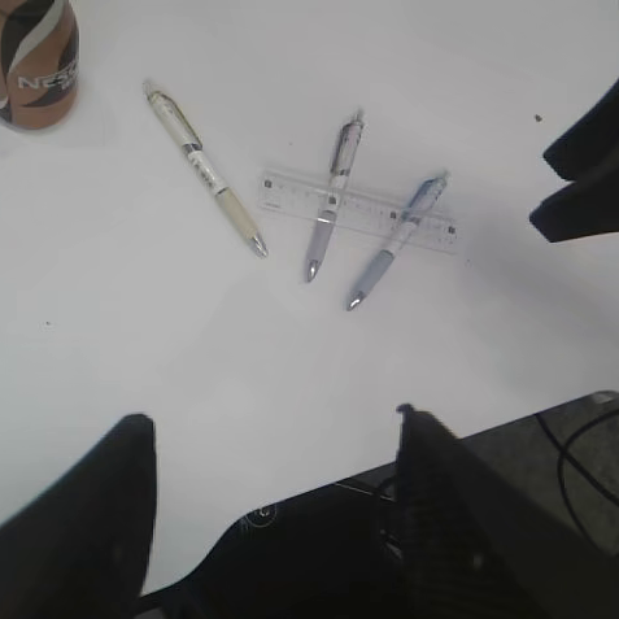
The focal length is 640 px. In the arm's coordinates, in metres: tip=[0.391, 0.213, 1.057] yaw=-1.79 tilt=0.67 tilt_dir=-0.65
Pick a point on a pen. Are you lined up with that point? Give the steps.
Pen: at (166, 109)
Spot straight below the gripper: (120, 446)
Gap right in the image ≈ 0.016 m
Gap up in the image ≈ 0.230 m
Image right, in the arm's axes = (cos(yaw), sin(yaw)) = (cos(-1.79), sin(-1.79)) = (-0.217, -0.976)
Image up, in the arm's axes = (-sin(yaw), cos(yaw)) = (0.976, -0.217)
Move = gap right × image right + gap up × image up = 0.016 × (-0.217, -0.976) + 0.230 × (0.976, -0.217) = (0.221, -0.066) m
New position = tip + move = (0.391, 0.213) + (0.221, -0.066) = (0.612, 0.147) m
Length of the move = √(0.221² + (-0.066)²) = 0.231 m
Lined up (within 0.02 m)? 0.231 ≥ 0.02, so no
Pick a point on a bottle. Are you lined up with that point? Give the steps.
Bottle: at (25, 38)
Spot straight below the gripper: (120, 446)
Gap right in the image ≈ -0.071 m
Gap up in the image ≈ 0.208 m
Image right, in the arm's axes = (cos(yaw), sin(yaw)) = (cos(-1.79), sin(-1.79)) = (-0.217, -0.976)
Image up, in the arm's axes = (-sin(yaw), cos(yaw)) = (0.976, -0.217)
Move = gap right × image right + gap up × image up = -0.071 × (-0.217, -0.976) + 0.208 × (0.976, -0.217) = (0.218, 0.024) m
New position = tip + move = (0.391, 0.213) + (0.218, 0.024) = (0.609, 0.237) m
Length of the move = √(0.218² + 0.024²) = 0.219 m
Lined up (within 0.02 m)? 0.219 ≥ 0.02, so no
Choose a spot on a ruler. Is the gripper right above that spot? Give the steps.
Ruler: at (287, 195)
Spot straight below the gripper: (120, 446)
Gap right in the image ≈ 0.108 m
Gap up in the image ≈ 0.180 m
Image right, in the arm's axes = (cos(yaw), sin(yaw)) = (cos(-1.79), sin(-1.79)) = (-0.217, -0.976)
Image up, in the arm's axes = (-sin(yaw), cos(yaw)) = (0.976, -0.217)
Move = gap right × image right + gap up × image up = 0.108 × (-0.217, -0.976) + 0.180 × (0.976, -0.217) = (0.152, -0.144) m
New position = tip + move = (0.391, 0.213) + (0.152, -0.144) = (0.543, 0.069) m
Length of the move = √(0.152² + (-0.144)²) = 0.209 m
Lined up (within 0.02 m)? 0.209 ≥ 0.02, so no
